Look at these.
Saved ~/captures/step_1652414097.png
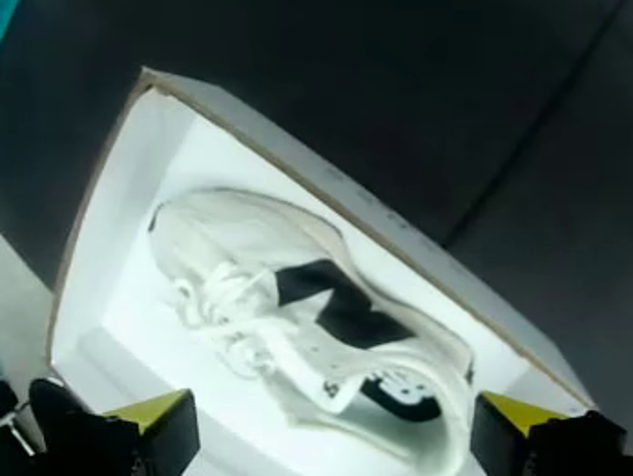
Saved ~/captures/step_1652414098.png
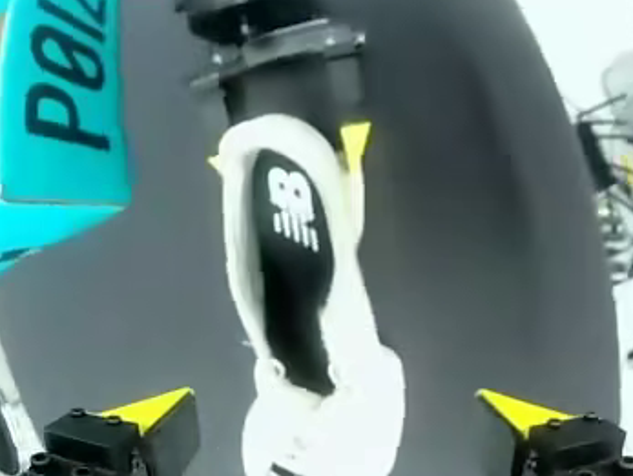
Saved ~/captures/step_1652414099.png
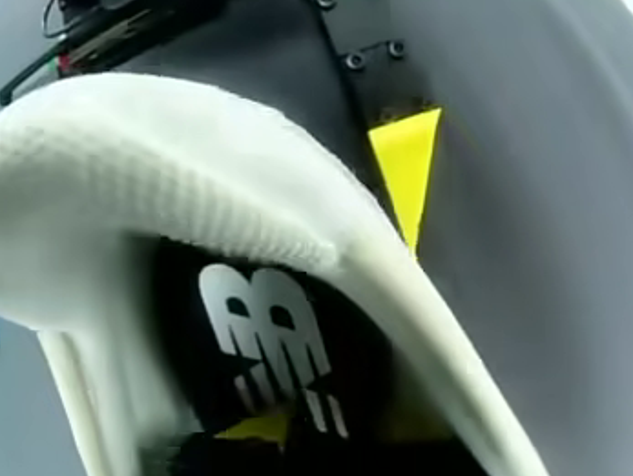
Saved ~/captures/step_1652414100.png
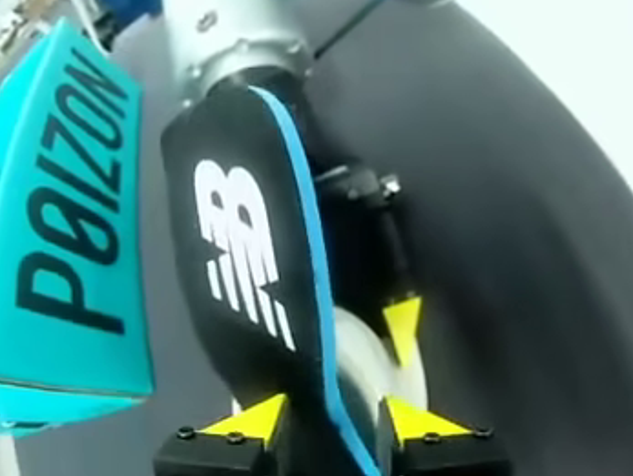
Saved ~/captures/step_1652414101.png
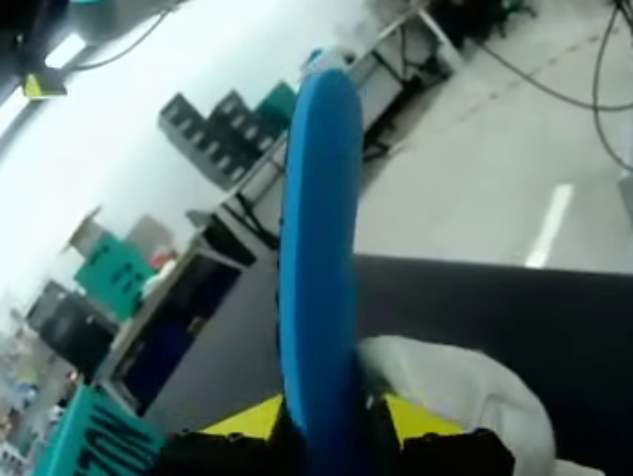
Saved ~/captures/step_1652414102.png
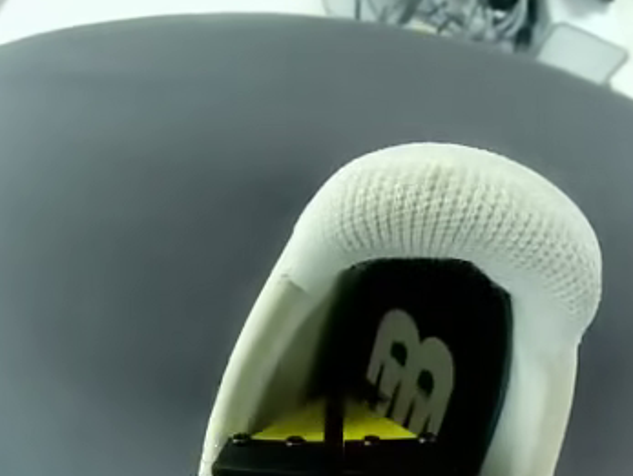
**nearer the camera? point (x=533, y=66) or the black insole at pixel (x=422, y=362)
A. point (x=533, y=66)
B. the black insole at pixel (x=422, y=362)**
B. the black insole at pixel (x=422, y=362)

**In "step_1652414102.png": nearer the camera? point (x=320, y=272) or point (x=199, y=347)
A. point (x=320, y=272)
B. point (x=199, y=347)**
A. point (x=320, y=272)

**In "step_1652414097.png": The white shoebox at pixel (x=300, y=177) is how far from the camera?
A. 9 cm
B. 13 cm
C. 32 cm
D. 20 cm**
D. 20 cm

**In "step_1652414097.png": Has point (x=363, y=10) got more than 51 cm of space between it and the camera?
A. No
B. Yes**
A. No

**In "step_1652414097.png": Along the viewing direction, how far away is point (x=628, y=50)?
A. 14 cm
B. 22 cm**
B. 22 cm

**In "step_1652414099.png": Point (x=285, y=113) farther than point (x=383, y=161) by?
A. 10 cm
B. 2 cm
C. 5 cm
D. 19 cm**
C. 5 cm

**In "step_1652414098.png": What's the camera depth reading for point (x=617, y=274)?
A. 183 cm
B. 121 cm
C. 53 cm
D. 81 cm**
D. 81 cm

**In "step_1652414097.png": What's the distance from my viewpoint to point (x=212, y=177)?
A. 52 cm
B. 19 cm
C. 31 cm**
C. 31 cm

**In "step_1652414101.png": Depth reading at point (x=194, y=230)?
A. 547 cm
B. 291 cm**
B. 291 cm

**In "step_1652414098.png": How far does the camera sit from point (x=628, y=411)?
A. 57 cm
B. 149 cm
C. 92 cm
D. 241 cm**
C. 92 cm

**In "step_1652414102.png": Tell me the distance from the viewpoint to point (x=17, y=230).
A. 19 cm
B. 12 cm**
A. 19 cm

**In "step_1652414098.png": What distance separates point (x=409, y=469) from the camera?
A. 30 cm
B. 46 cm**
A. 30 cm

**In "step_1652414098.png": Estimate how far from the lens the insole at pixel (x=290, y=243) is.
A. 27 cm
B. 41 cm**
A. 27 cm

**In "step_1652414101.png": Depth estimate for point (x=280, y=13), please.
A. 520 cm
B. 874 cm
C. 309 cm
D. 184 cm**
C. 309 cm

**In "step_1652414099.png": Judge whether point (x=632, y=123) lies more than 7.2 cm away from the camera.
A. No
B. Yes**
B. Yes

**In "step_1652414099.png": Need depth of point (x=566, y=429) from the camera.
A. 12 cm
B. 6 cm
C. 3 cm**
A. 12 cm

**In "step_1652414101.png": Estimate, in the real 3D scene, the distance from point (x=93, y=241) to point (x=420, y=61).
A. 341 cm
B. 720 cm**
A. 341 cm

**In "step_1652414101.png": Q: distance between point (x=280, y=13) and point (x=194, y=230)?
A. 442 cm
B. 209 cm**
B. 209 cm

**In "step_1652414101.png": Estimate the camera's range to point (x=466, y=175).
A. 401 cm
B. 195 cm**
B. 195 cm

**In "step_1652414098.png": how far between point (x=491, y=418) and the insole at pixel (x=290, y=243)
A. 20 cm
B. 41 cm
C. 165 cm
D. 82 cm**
A. 20 cm

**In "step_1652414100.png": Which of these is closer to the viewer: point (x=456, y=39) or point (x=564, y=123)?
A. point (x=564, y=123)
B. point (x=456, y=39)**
A. point (x=564, y=123)

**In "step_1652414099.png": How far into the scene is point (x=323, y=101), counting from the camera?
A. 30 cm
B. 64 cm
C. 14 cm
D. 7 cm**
C. 14 cm

